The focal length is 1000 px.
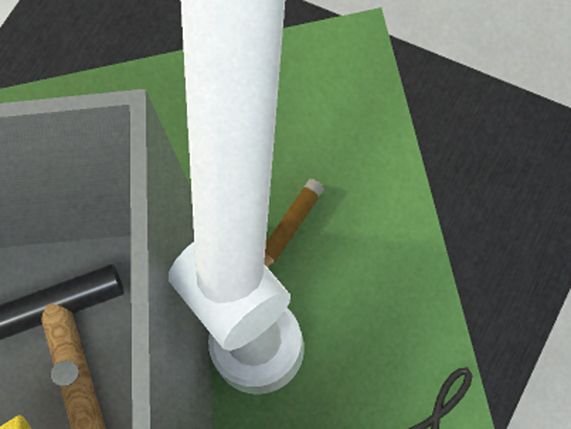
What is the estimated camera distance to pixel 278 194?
842 mm

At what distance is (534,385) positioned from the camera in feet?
4.96

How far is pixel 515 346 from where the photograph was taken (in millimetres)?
775

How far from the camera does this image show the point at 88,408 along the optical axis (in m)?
0.76

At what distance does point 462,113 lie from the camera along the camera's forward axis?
0.85 m

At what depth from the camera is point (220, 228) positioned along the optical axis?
53.2 centimetres

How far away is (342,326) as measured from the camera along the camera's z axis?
2.604ft

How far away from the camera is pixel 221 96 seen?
1.406 ft

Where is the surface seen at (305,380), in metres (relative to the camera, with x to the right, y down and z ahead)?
(0.016, 0.129, 0.780)

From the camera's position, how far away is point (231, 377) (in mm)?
753
